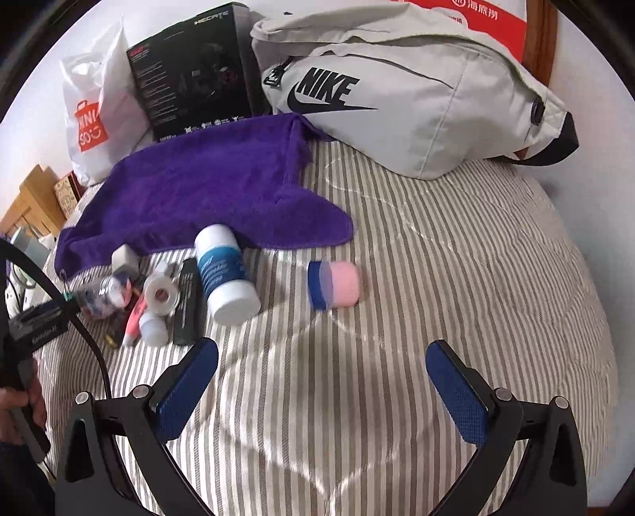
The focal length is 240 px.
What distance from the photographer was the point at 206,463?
0.113m

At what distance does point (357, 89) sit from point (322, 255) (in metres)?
0.184

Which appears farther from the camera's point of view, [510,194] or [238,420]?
[510,194]

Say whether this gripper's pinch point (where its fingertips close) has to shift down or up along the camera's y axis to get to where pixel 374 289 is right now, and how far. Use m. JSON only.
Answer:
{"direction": "up", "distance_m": 0.021}

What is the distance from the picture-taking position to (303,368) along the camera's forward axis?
0.152m

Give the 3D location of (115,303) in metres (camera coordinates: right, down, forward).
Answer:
(-0.183, 0.030, 0.157)

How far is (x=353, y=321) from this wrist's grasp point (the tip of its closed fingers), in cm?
4.5

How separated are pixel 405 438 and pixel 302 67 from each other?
0.402 meters

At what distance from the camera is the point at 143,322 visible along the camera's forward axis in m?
0.151

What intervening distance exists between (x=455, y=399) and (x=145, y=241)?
270mm

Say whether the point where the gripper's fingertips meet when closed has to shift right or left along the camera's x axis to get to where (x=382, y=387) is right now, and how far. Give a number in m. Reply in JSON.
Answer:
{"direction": "right", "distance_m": 0.038}

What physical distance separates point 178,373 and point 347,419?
106 mm

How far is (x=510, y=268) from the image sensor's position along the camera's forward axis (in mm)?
184

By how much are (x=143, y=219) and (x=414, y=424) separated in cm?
34.7

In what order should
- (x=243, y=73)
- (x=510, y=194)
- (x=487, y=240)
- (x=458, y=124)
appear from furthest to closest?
(x=243, y=73) → (x=510, y=194) → (x=487, y=240) → (x=458, y=124)

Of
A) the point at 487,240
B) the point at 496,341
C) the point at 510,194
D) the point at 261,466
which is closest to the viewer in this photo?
the point at 261,466

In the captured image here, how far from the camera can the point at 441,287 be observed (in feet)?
0.586

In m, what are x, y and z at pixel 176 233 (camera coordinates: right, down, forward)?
(-0.132, -0.033, 0.191)

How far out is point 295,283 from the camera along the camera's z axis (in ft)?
0.617

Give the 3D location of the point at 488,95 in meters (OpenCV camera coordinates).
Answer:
(0.149, -0.156, 0.138)

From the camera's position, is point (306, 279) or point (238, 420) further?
point (306, 279)

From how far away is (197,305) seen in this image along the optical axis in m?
0.175

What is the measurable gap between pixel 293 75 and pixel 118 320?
357 millimetres

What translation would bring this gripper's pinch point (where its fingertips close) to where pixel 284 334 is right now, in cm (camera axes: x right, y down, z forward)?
(-2.8, 0.9, 3.7)

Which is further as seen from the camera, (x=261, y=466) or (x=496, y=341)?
(x=496, y=341)

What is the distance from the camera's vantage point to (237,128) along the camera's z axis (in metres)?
0.297

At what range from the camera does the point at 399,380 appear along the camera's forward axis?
0.470ft
